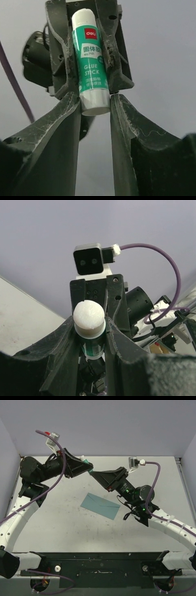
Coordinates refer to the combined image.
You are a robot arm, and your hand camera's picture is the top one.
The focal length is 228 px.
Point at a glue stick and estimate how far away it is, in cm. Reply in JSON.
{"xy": [90, 65], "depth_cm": 14.5}
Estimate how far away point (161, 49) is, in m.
0.700
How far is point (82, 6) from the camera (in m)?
0.232
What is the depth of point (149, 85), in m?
0.710
